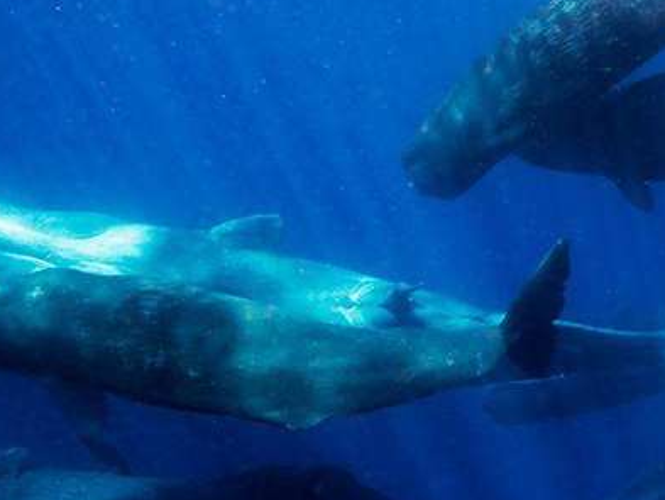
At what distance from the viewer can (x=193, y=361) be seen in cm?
734

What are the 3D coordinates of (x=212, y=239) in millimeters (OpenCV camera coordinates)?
(-1804, -146, 13458)

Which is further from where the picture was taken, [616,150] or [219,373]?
[616,150]

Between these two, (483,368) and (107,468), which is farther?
(107,468)

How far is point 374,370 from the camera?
7.59 metres

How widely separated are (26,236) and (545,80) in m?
7.98

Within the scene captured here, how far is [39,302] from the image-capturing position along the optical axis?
26.9ft

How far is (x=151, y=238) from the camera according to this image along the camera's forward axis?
13312mm

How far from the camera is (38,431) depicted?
17356 millimetres

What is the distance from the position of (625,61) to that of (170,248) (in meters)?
6.94

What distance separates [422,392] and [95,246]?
7.02 metres

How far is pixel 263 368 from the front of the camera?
24.1 ft

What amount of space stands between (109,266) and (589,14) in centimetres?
738

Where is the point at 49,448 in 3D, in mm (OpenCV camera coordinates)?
(-5370, 3803, 17061)

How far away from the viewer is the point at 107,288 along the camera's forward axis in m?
8.15

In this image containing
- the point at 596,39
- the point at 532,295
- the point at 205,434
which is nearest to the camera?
the point at 532,295

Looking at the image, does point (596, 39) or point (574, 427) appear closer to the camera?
point (596, 39)

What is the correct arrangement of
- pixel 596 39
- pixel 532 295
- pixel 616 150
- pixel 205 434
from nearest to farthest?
1. pixel 532 295
2. pixel 596 39
3. pixel 616 150
4. pixel 205 434

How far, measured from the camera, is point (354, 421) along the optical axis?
18.8 m

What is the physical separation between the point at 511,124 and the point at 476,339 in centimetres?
357

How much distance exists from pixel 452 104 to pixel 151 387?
573 centimetres

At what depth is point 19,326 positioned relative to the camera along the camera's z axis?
814 cm

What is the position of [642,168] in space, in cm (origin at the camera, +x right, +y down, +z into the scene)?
(429, -113, 1169)
